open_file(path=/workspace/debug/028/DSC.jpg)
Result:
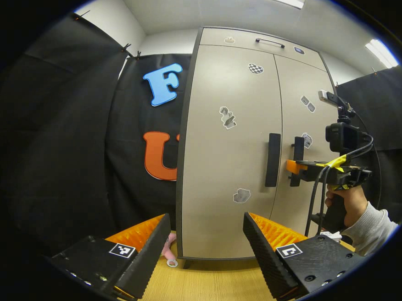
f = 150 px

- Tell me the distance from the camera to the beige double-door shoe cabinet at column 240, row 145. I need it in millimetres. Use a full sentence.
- The camera is 324 millimeters from the beige double-door shoe cabinet at column 240, row 145.
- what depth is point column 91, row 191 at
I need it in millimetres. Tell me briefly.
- Depth: 541 millimeters.
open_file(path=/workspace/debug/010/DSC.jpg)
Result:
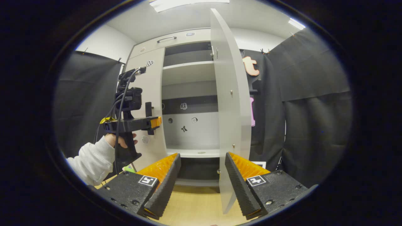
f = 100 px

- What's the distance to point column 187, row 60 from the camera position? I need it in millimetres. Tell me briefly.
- I'd say 564 millimeters.
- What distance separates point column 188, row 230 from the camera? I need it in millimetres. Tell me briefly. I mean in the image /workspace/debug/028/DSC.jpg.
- It's about 330 millimeters away.
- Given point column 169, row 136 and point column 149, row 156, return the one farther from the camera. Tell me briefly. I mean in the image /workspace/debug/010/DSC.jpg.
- That would be point column 169, row 136.
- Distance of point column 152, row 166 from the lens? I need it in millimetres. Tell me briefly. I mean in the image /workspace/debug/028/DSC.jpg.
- Approximately 730 millimeters.
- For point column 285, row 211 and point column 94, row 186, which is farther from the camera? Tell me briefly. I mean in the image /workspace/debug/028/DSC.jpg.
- That's point column 94, row 186.
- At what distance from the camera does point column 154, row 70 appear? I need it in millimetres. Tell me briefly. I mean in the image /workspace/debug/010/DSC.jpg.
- 382 millimeters, roughly.
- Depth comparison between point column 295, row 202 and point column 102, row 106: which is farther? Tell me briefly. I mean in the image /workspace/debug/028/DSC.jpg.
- I think point column 102, row 106.
